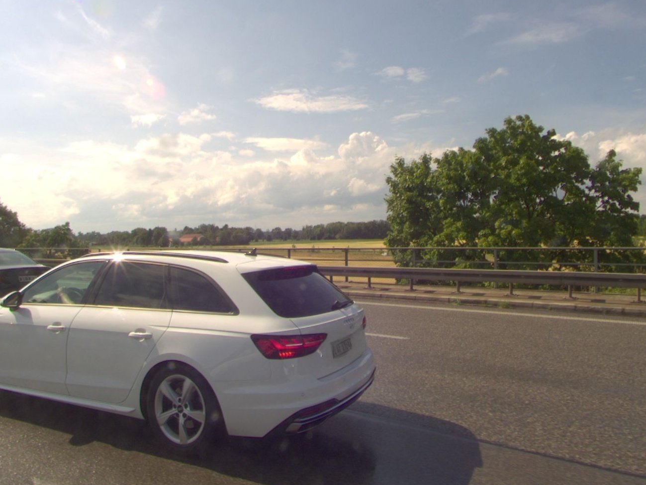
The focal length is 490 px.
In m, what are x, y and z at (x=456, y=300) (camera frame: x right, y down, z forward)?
(3.33, 1.40, 12.57)

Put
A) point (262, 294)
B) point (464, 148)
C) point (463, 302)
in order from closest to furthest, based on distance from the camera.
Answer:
point (262, 294), point (463, 302), point (464, 148)

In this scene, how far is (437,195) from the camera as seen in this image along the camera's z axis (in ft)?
65.0

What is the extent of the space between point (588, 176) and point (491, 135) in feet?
16.0

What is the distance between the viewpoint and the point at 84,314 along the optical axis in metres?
3.84

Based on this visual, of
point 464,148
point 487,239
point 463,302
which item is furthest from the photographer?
point 464,148

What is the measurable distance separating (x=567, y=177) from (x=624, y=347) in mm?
14918

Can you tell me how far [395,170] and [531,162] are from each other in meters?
6.30

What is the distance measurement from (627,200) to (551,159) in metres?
4.46

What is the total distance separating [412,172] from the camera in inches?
863

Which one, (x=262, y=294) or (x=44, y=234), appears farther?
(x=44, y=234)

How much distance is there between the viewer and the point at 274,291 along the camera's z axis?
337 cm

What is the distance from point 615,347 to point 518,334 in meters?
1.33

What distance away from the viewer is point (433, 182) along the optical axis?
2002 centimetres

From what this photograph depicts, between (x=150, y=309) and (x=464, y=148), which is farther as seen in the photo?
(x=464, y=148)

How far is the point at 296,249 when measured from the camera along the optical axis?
1741cm

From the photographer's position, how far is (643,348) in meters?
7.27

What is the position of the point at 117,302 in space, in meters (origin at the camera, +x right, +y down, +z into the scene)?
(-1.68, 0.47, 3.87)

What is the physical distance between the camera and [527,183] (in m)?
18.4

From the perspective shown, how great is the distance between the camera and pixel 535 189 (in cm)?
1888

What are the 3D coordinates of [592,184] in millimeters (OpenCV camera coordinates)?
(10926, -2254, 20776)

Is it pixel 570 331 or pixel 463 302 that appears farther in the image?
pixel 463 302

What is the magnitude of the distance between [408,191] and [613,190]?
773 centimetres
